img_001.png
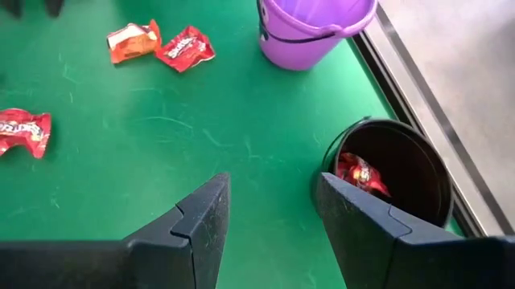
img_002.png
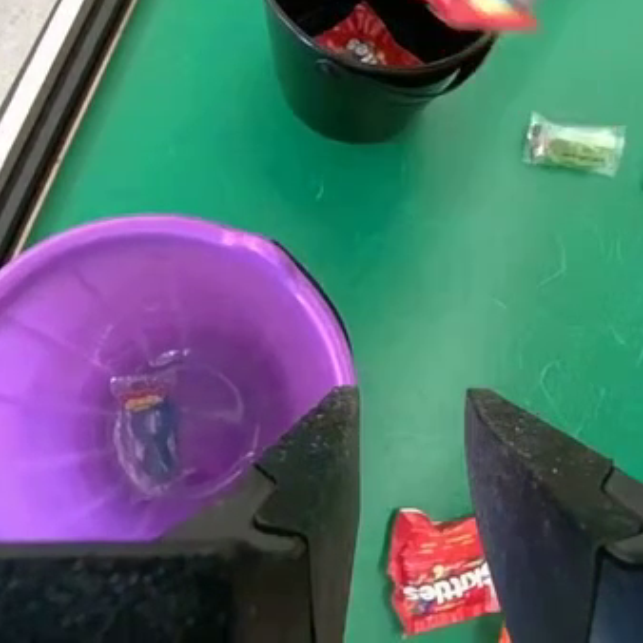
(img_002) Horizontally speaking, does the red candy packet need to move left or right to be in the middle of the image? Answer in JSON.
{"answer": "left"}

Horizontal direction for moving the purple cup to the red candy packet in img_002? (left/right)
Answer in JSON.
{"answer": "right"}

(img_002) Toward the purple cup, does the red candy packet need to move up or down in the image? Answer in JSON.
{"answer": "up"}

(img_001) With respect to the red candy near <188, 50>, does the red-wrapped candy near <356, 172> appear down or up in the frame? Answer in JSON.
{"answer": "down"}

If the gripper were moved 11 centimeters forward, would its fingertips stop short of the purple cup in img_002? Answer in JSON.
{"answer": true}

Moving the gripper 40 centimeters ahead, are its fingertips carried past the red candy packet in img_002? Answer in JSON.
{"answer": true}

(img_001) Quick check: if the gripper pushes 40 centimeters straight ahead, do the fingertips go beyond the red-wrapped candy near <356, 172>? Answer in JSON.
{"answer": true}

